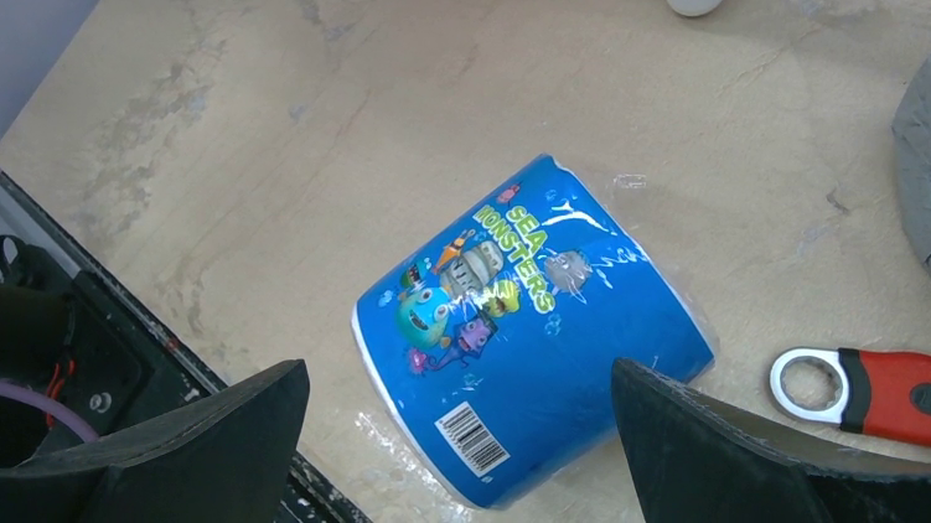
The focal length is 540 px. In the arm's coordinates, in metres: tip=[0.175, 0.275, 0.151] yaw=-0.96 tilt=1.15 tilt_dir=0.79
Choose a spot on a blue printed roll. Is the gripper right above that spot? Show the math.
Blue printed roll: pixel (495, 325)
Spot straight below the gripper: (497, 379)
Offset right in the picture ≈ 0.001 m
Offset up in the picture ≈ 0.017 m
Picture right, in the arm's axes = (cos(yaw), sin(yaw)) = (cos(-0.96), sin(-0.96)) = (0.574, -0.819)
Picture up, in the arm's axes = (-sin(yaw), cos(yaw)) = (0.819, 0.574)
Move = offset right × picture right + offset up × picture up = 0.001 × (0.574, -0.819) + 0.017 × (0.819, 0.574) = (0.014, 0.009) m
Target = tip + move = (0.175, 0.275) + (0.014, 0.009) = (0.189, 0.284) m
Length of the move = √(0.014² + 0.009²) = 0.017 m
Lined up (within 0.02 m)? 0.017 < 0.02, so yes
